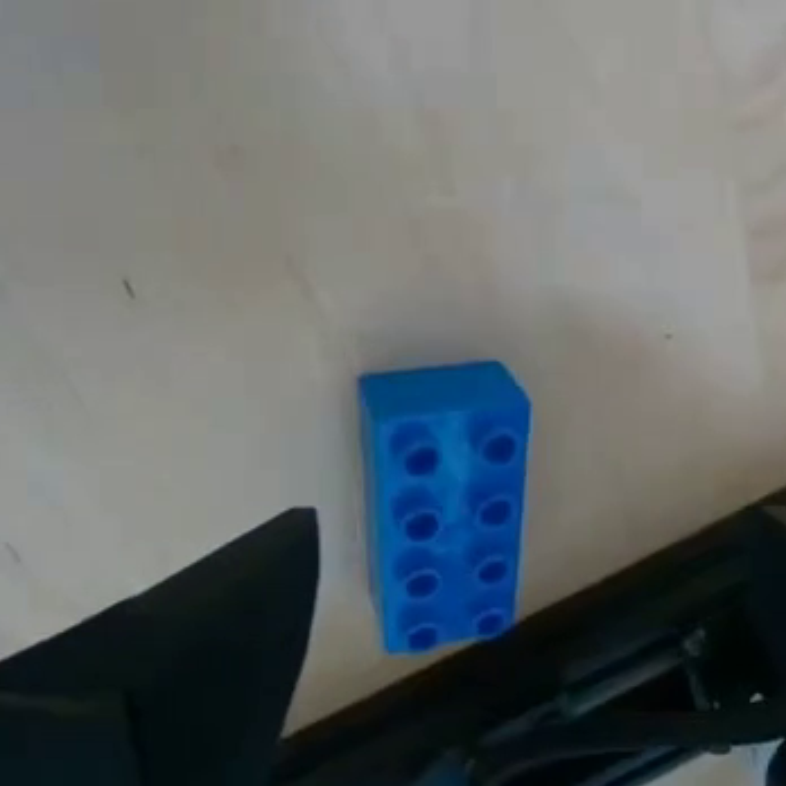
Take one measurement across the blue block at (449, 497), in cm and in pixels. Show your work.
True size ~ 6.0 cm
Edges: (442, 366), (458, 639)
Size in the image = sqrt((458 - 442)**2 + (639 - 366)**2) = 273 px
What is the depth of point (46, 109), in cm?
10.9
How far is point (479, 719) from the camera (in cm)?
17.7
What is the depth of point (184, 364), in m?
0.134
